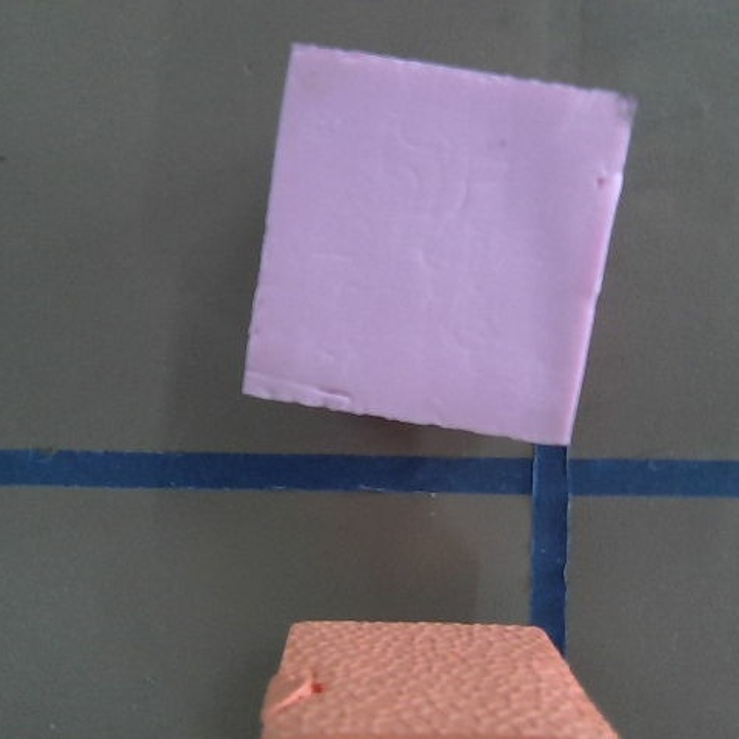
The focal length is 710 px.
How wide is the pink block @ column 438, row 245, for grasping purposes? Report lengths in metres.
0.061 metres.

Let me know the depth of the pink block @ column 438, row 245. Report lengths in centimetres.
12.7 centimetres.

